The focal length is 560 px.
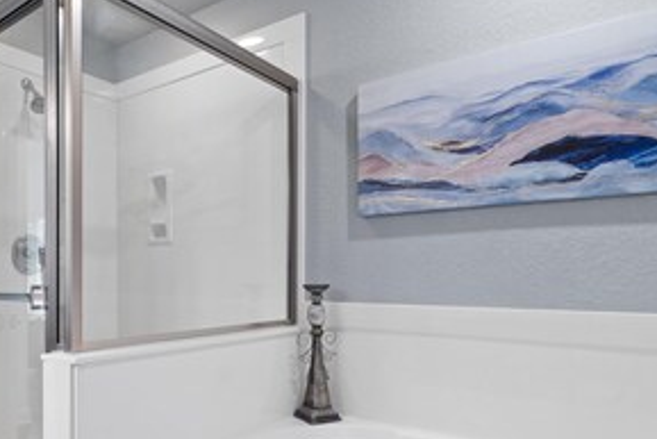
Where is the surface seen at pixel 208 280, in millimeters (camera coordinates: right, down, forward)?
(-469, 243, 2056)

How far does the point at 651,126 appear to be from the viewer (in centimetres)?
171

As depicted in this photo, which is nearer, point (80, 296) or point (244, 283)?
point (80, 296)

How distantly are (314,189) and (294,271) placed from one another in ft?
1.10

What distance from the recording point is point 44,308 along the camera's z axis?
4.68ft

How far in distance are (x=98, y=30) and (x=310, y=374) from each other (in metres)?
1.33

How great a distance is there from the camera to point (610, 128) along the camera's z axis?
175 cm

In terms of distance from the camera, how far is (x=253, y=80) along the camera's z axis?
2193 mm

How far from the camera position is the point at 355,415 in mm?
2063

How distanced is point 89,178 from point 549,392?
1492mm

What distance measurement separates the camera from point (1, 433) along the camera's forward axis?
171 centimetres

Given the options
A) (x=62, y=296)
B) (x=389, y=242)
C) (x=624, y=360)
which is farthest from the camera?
(x=389, y=242)

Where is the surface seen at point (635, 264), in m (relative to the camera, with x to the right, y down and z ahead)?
(0.83, 0.15, 1.71)

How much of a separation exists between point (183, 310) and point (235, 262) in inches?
14.9

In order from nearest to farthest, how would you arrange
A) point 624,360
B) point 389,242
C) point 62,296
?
point 62,296 → point 624,360 → point 389,242

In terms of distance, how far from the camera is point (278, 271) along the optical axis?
2.19m

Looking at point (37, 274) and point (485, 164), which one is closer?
point (37, 274)

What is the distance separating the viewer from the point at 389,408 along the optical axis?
2.00m

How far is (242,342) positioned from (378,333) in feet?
1.72

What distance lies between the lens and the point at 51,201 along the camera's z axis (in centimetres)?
139

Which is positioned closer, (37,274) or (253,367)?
(37,274)

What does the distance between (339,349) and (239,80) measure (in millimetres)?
1088

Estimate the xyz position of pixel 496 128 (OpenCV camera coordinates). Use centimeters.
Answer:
(50, -26, 190)
